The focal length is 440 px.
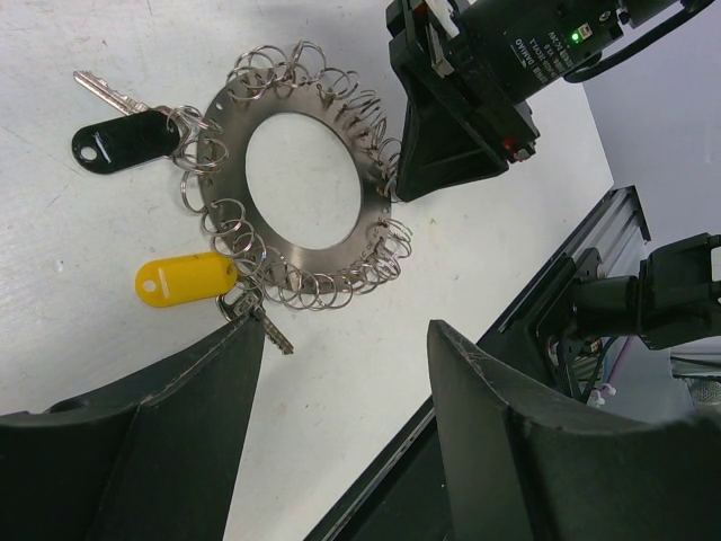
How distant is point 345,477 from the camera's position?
263 mm

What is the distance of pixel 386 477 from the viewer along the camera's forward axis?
286mm

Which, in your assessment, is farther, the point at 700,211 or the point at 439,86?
the point at 700,211

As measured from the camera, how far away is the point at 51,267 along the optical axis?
0.594ft

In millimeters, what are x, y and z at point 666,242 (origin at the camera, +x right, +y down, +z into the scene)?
(474, -50, 674)

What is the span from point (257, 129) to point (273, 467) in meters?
0.19

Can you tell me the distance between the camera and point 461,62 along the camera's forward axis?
0.690 feet

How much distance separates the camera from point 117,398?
0.08 m

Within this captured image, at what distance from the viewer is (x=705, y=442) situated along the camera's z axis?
0.03 meters

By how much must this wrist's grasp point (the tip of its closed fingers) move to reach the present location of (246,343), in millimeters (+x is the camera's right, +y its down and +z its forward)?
(-28, 3, -19)

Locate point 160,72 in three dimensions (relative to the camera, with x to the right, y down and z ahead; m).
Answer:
(-0.100, -0.102, 0.222)

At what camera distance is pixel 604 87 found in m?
0.63

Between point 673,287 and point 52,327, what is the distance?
450mm

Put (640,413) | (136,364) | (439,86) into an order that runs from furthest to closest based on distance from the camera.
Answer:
(640,413) → (439,86) → (136,364)

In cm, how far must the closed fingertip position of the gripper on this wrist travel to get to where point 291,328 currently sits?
10.9

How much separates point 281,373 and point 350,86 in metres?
0.20

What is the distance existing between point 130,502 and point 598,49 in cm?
25.0

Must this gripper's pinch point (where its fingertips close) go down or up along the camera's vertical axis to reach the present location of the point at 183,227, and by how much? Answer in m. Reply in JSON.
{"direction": "up", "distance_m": 0.041}

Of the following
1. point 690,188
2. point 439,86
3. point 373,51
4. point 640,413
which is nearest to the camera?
point 439,86

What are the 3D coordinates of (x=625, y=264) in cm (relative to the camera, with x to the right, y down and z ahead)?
(37.9, -1.6, 62.2)

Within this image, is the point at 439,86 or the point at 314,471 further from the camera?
the point at 314,471

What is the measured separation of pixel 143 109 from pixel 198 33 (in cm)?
6.0

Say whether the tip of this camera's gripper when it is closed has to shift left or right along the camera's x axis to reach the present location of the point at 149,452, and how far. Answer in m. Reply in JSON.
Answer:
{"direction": "left", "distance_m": 0.030}

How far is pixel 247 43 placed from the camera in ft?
0.85

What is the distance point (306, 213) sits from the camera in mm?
270

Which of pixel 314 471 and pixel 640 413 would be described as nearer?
pixel 314 471
